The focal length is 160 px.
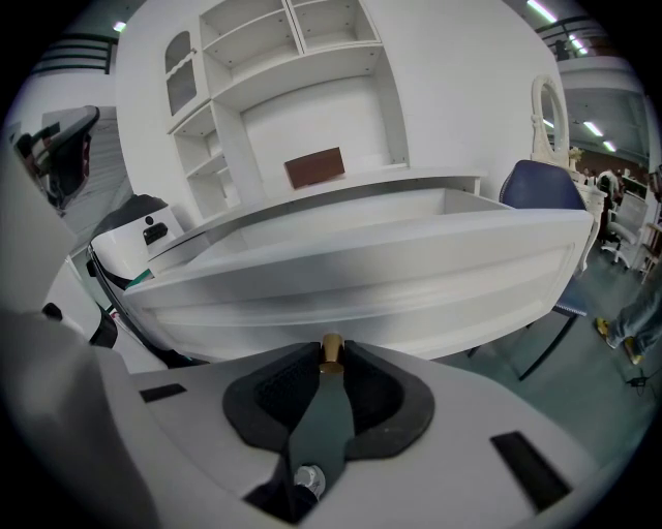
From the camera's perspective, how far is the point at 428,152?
18.27 inches

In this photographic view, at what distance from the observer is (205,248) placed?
308 mm

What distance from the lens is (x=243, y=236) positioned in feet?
1.267

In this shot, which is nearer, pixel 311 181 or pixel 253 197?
pixel 311 181

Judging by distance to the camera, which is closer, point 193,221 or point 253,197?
point 253,197

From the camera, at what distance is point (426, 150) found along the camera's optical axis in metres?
0.460

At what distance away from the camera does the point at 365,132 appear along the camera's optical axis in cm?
60.9

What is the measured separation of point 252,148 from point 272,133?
0.129m

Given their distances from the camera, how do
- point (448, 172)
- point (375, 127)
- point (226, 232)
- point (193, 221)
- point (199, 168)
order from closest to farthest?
1. point (448, 172)
2. point (226, 232)
3. point (199, 168)
4. point (375, 127)
5. point (193, 221)

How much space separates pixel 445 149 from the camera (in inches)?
18.39

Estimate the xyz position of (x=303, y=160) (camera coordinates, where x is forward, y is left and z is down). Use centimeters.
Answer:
(46.1, 9.4, -35.0)

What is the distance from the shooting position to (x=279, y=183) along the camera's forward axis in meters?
0.754

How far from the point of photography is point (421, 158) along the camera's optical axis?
1.561 ft

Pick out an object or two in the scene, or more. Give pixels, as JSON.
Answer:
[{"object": "brass knob", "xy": [332, 349]}]

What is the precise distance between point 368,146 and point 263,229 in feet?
2.159

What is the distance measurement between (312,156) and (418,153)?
0.391m

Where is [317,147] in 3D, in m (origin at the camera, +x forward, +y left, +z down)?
(0.657, 0.072, -0.578)

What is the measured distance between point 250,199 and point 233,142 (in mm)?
279
